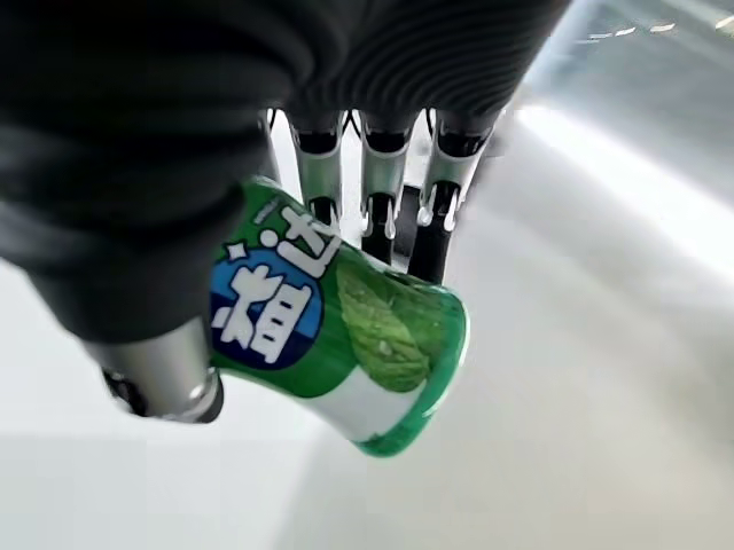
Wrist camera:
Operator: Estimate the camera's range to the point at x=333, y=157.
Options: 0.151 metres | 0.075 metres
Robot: 0.151 metres
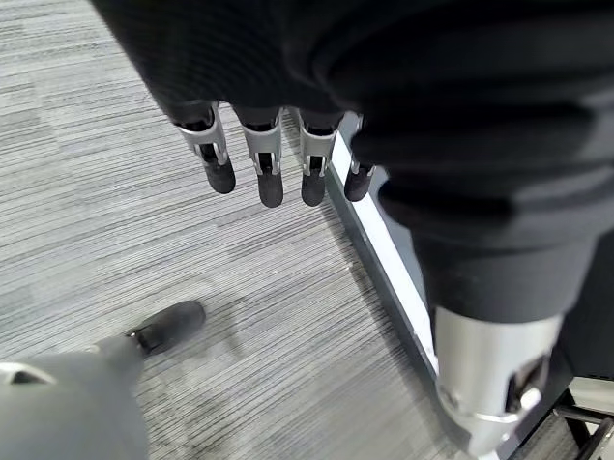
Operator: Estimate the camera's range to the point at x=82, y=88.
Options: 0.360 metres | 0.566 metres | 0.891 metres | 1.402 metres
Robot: 0.566 metres
